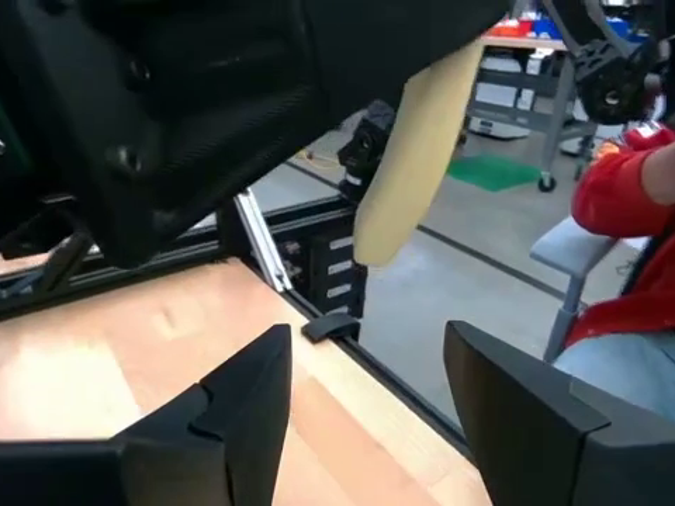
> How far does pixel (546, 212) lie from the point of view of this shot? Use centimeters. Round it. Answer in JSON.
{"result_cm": 309}
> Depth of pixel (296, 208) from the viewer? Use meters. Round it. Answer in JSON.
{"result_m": 0.71}
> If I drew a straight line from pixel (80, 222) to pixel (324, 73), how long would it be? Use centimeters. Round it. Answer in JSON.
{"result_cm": 5}
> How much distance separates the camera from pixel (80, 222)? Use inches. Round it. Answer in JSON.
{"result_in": 3}
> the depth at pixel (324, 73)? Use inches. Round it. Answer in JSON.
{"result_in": 3}
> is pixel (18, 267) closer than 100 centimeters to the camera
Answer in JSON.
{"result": true}
